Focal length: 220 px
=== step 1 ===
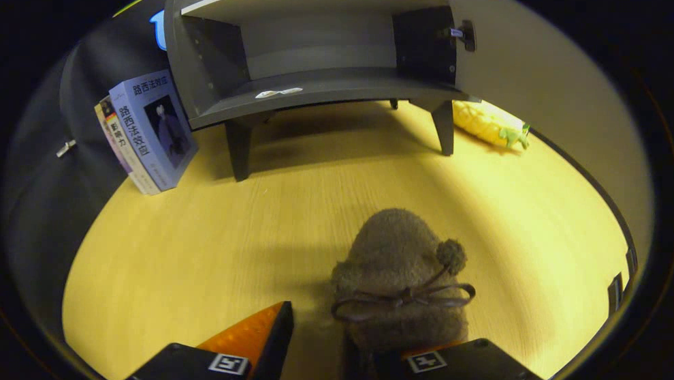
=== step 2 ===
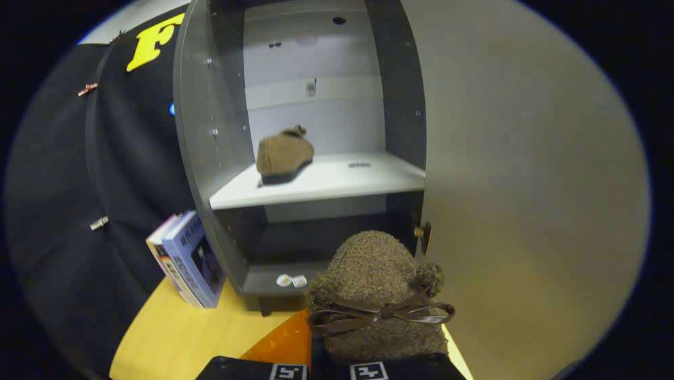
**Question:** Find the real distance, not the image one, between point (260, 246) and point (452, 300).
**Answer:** 44 centimetres.

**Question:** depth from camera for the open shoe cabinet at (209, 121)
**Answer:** 31 centimetres.

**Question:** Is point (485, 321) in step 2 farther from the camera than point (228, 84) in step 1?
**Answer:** No.

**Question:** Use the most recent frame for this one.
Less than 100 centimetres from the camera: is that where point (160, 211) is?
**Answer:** Yes.

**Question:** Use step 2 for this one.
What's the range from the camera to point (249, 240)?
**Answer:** 45 centimetres.

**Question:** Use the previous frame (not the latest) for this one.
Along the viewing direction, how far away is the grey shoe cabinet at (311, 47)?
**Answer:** 41 centimetres.

